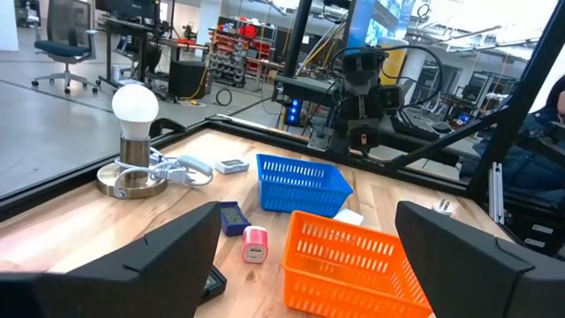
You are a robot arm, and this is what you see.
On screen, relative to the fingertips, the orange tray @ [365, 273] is lower.
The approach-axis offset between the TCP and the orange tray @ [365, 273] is 19 cm.
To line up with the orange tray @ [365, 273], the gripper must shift right.
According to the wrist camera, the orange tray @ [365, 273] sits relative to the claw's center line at 20 cm down.
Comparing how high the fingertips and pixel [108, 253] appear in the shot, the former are higher.
